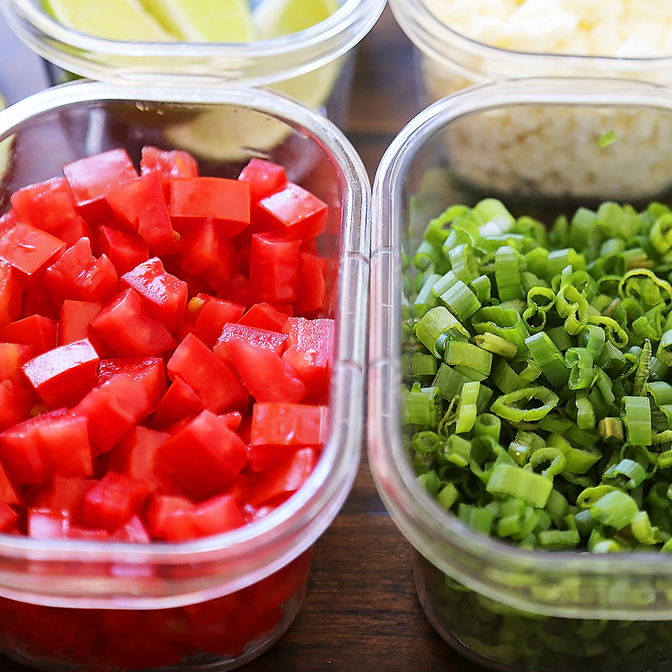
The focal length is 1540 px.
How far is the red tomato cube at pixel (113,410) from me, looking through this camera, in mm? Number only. 313
